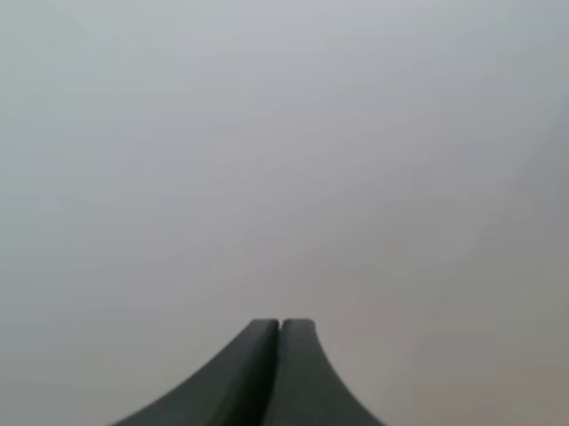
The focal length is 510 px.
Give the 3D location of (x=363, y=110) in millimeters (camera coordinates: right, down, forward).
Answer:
(80, -104, 514)

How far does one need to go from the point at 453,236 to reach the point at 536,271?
4.70 inches

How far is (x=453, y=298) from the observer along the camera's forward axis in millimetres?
576

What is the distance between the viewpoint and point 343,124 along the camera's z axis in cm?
51.5

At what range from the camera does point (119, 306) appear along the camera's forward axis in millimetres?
528

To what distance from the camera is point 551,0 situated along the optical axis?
508 millimetres

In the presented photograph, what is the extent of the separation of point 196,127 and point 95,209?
12.2 centimetres

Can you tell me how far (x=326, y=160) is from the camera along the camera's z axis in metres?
0.520

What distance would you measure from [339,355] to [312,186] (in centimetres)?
19.6

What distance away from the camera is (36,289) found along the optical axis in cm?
51.4

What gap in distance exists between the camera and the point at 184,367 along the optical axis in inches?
21.76

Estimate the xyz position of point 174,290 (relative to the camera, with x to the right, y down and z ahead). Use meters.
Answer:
(-0.110, 0.079, 0.533)

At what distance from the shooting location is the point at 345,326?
1.858 ft

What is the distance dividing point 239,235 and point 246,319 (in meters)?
0.093

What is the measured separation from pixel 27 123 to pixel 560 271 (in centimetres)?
58.8

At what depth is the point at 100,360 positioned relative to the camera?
0.539 m

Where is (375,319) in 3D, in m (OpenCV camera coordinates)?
(0.102, 0.120, 0.569)

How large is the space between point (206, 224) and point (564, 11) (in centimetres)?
43.6
